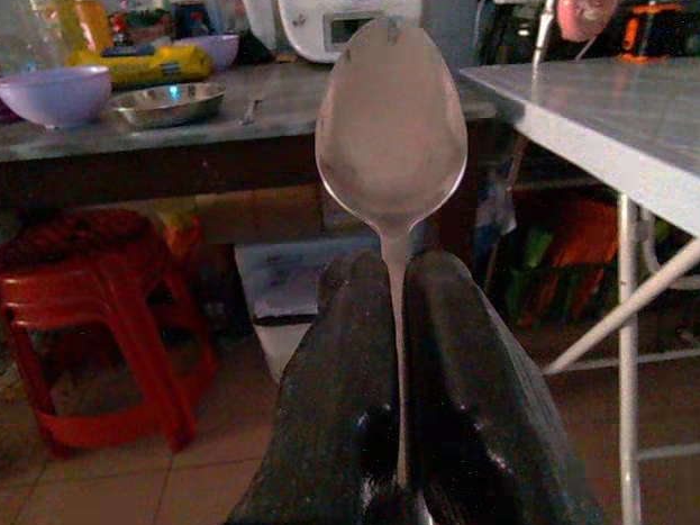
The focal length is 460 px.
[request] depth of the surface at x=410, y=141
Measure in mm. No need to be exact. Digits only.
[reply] 119
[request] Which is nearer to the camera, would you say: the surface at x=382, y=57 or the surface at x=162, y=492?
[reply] surface at x=382, y=57
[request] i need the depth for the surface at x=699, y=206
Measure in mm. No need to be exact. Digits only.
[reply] 332
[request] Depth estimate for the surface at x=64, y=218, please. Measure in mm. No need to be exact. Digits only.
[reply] 987
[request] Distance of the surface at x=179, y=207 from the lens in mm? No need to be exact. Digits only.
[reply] 1184
